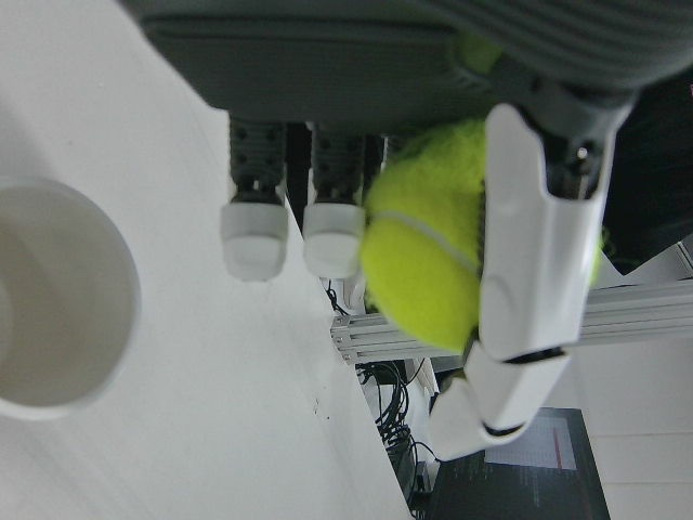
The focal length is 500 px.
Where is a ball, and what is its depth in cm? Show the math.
Location: (428, 267)
Edge pixels: (420, 340), (424, 133)
Apparent size = √((424 − 420)² + (340 − 133)²) = 207 px
Physical size ≈ 4.7 cm
Depth = focal length × physical size / apparent size = 500 × 4.7 / 207 = 11.4 cm
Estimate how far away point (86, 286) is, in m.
0.25
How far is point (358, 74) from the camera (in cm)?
8.5
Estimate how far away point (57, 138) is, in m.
0.32
